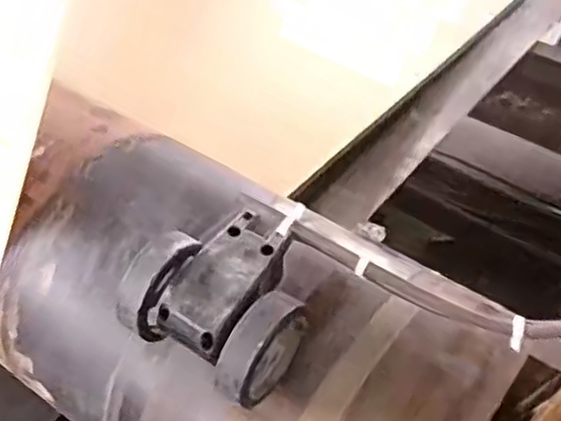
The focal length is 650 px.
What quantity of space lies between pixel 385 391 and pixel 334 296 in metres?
0.064

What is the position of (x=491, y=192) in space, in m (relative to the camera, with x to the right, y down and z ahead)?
(0.532, -0.036, 1.738)

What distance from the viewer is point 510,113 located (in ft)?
6.894

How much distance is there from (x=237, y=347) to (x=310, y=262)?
0.106m

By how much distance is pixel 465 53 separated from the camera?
44.47 inches

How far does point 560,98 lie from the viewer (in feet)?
6.753

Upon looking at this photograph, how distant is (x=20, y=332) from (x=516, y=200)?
158.6 centimetres

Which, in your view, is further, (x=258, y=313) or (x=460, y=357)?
(x=460, y=357)

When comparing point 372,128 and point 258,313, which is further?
point 372,128

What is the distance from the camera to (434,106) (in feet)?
3.316

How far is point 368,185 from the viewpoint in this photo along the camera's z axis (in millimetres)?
885

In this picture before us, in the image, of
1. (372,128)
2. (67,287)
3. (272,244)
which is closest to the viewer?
(272,244)

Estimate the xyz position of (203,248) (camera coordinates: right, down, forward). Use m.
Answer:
(-0.042, 0.022, 0.352)

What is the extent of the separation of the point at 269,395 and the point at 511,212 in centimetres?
156.5

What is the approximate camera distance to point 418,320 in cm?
37.8

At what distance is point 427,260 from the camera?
1.757 metres

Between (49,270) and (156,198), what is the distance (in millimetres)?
87

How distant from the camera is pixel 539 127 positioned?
2083 mm

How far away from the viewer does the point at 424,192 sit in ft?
5.714

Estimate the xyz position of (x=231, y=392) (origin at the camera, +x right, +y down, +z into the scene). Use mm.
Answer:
(-24, 91, 314)

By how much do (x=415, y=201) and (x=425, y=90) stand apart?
736 mm

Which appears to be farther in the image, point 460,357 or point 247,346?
point 460,357

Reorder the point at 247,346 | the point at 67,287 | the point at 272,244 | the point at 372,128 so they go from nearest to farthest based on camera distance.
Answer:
the point at 247,346 < the point at 272,244 < the point at 67,287 < the point at 372,128
